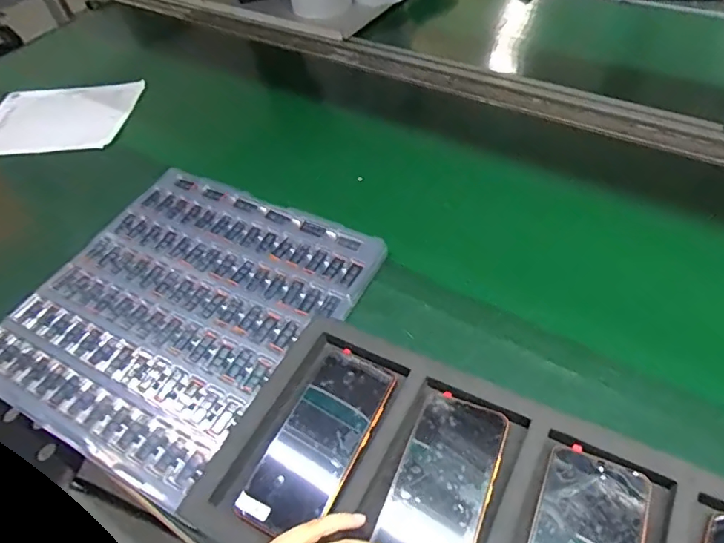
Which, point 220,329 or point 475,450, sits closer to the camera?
point 475,450

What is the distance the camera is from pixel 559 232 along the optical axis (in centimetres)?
156.1

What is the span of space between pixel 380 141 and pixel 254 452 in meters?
1.07

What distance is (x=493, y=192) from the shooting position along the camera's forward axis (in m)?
1.54

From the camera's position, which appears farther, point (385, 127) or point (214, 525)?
point (385, 127)

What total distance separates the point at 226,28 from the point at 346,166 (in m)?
0.48

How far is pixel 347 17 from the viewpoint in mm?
1202

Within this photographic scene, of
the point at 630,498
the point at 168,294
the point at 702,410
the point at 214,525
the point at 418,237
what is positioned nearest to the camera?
the point at 630,498

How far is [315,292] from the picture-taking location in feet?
2.14

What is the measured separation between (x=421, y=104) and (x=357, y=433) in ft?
3.74

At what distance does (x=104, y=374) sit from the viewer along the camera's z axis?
0.63 metres

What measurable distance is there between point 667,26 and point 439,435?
5.790 ft

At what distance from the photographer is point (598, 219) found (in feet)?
4.93

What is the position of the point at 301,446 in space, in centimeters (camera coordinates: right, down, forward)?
(-5.4, 15.9, 46.6)

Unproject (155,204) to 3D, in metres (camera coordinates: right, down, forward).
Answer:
(-0.318, -0.104, 0.803)

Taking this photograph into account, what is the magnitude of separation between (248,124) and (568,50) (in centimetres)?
124.0

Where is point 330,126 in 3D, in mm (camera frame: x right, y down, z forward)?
(-80, -376, 1319)

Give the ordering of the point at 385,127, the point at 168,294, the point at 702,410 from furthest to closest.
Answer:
the point at 385,127 > the point at 168,294 > the point at 702,410

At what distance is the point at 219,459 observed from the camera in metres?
0.46

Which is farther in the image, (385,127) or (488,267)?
(488,267)

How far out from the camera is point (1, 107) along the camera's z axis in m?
1.13

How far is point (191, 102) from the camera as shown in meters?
1.21

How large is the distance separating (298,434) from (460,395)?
15.4 centimetres
